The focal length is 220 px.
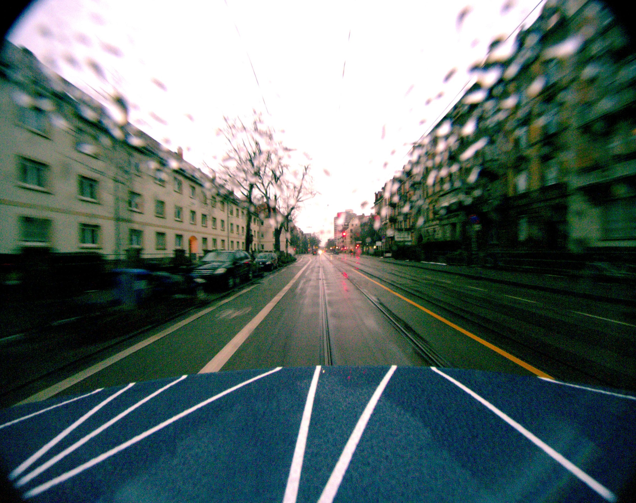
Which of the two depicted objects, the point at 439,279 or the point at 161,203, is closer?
the point at 439,279

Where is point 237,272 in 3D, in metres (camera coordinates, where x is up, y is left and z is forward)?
(-0.86, 3.91, 10.65)

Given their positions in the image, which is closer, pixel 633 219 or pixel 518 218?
pixel 633 219

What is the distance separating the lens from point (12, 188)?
10.8m

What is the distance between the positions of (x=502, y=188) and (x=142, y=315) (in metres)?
27.7

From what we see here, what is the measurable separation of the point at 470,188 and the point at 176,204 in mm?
31698

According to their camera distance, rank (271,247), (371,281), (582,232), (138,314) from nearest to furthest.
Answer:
(138,314)
(371,281)
(582,232)
(271,247)

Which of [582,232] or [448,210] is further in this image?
[448,210]

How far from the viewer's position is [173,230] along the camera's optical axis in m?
22.5

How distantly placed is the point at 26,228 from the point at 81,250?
272 centimetres

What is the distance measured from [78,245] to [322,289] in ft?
51.2

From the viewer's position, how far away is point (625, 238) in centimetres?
1240

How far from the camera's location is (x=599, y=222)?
13.6m

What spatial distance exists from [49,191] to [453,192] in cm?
3535

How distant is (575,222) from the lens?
49.0 feet

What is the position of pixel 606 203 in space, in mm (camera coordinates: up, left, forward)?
(3027, -17277, 13423)

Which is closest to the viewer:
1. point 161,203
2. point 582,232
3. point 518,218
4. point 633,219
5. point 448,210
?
point 633,219

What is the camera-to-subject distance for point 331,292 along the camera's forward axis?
8.64 metres

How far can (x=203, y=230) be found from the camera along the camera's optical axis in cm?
2827

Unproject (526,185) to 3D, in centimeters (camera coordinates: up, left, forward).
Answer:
(578, -1744, 1878)

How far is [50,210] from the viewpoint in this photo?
40.4 ft

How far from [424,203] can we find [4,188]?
4160cm

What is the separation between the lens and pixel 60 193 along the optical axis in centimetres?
1277
